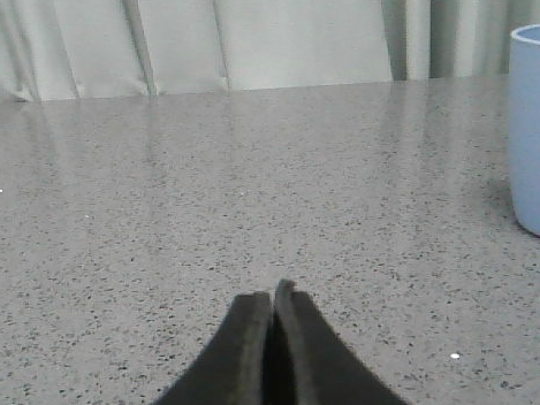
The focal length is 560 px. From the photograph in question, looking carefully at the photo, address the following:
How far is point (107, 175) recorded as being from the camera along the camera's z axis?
44.4cm

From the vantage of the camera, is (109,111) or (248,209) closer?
(248,209)

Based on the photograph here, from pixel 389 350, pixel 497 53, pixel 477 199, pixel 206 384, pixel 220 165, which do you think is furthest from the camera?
pixel 497 53

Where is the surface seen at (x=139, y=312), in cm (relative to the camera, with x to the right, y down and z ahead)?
(-6.2, 5.3, 27.1)

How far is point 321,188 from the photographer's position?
0.393 metres

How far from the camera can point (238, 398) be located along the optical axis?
2.99 inches

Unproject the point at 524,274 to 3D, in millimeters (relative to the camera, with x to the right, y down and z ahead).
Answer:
(125, 35, 280)

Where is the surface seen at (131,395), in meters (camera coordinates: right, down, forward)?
(-0.053, 0.075, 0.220)

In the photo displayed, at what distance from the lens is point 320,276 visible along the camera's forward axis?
28.9 cm

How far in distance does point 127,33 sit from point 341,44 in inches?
9.72

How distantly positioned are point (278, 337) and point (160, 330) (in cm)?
16.2

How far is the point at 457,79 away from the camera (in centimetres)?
65.2

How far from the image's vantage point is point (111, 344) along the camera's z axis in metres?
0.249

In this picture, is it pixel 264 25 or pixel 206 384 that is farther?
pixel 264 25

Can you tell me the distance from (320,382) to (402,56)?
64.6cm

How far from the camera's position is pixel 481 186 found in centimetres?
37.8

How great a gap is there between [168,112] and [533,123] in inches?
16.05

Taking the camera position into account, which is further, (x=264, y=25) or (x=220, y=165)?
(x=264, y=25)

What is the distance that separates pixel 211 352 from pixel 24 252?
0.279 meters

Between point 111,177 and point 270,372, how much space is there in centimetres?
36.0

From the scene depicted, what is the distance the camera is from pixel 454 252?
30.2 centimetres

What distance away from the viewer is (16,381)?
23.3cm

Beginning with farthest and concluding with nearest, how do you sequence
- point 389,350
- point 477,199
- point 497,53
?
point 497,53
point 477,199
point 389,350
